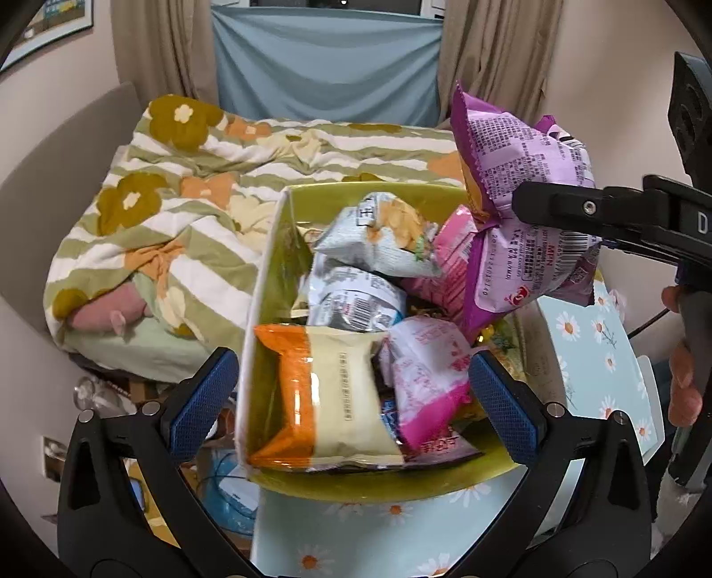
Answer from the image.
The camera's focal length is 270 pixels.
Is the distance from the camera to pixel (139, 197) greater than the distance to pixel (563, 326)?

Yes

Guess how far pixel (414, 502) is from the lens.

20.9 centimeters

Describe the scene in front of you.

A green container full of snack packets sits on a light blue surface with a daisy pattern, and another gripper is holding a purple packet at its right side. Behind it is a bed with a striped, flowered quilt. At the back, a blue cloth hangs between beige curtains.

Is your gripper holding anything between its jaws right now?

No, the jaws are open and empty.

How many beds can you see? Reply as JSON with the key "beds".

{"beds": 1}

closest to cam between the striped flower quilt at pixel (178, 214) and the green box at pixel (378, 487)?

The green box

What is the distance between the camera and pixel (249, 210)?

69.8 centimeters

